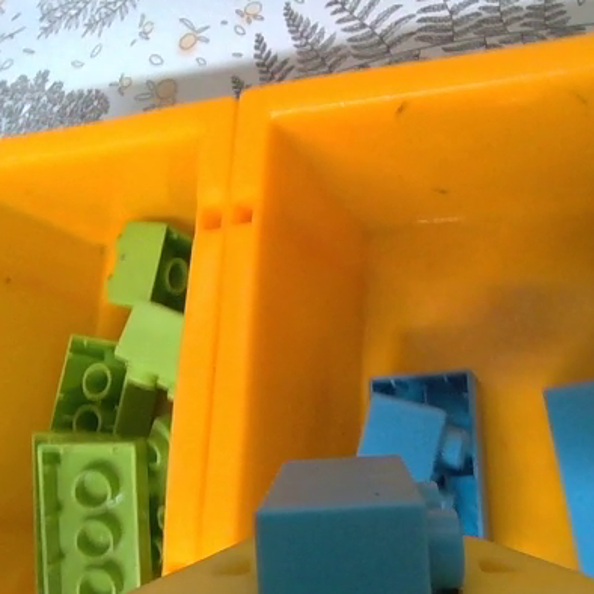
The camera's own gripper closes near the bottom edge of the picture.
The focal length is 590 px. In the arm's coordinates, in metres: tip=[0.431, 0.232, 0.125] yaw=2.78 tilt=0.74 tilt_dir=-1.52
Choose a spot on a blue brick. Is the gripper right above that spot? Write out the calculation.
Blue brick: at (341, 560)
Spot straight below the gripper: (462, 526)
Offset right in the picture ≈ 0.008 m, ignoring height (the point only appears left of the landing spot because of the viewpoint)
Offset up in the picture ≈ 0.005 m, ignoring height (the point only appears below the landing spot because of the viewpoint)
Picture right, in the arm's axes = (cos(yaw), sin(yaw)) = (cos(2.78), sin(2.78)) = (-0.935, 0.354)
Picture up, in the arm's axes = (-sin(yaw), cos(yaw)) = (-0.354, -0.935)
Move = offset right × picture right + offset up × picture up = 0.008 × (-0.935, 0.354) + 0.005 × (-0.354, -0.935) = (-0.009, -0.002) m
Target = tip + move = (0.431, 0.232) + (-0.009, -0.002) = (0.422, 0.230) m
Length of the move = √((-0.009)² + (-0.002)²) = 0.009 m
Lined up (within 0.02 m)? 0.009 < 0.02, so yes
